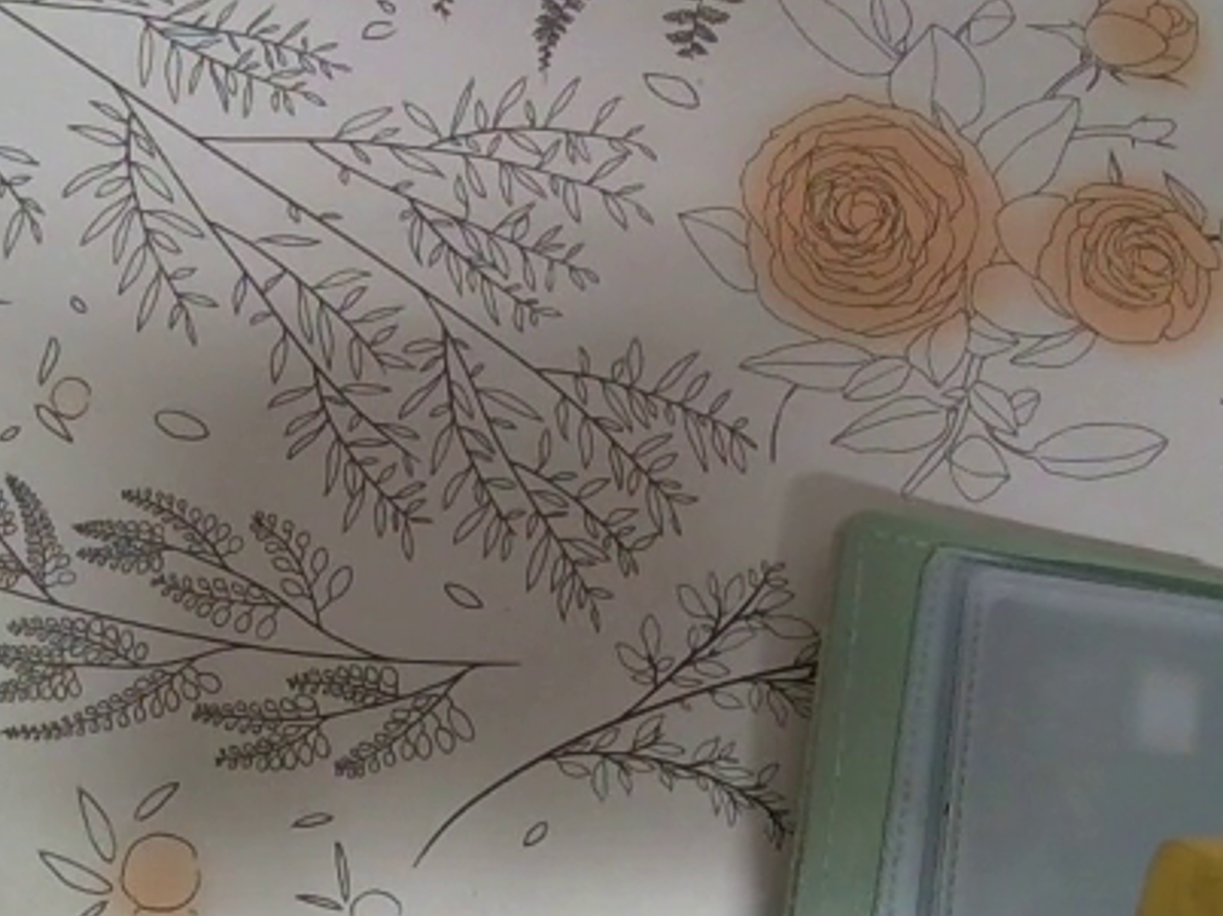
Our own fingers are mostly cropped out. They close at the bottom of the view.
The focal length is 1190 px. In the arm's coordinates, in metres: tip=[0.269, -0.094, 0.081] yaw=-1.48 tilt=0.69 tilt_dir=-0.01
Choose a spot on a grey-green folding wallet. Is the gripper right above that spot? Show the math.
Grey-green folding wallet: at (1045, 707)
Going straight down, the gripper lands at: (519, 838)
Offset right in the picture ≈ 0.075 m
Offset up in the picture ≈ 0.015 m
Picture right, in the arm's axes = (cos(yaw), sin(yaw)) = (cos(-1.48), sin(-1.48)) = (0.091, -0.996)
Picture up, in the arm's axes = (-sin(yaw), cos(yaw)) = (0.996, 0.091)
Move = offset right * picture right + offset up * picture up = 0.075 * (0.091, -0.996) + 0.015 * (0.996, 0.091) = (0.022, -0.073) m
Goal = tip + move = (0.269, -0.094) + (0.022, -0.073) = (0.291, -0.167) m
Distance to move = sqrt(0.022^2 + (-0.073)^2) = 0.076 m
Lined up (within 0.02 m)? 0.076 >= 0.02, so no
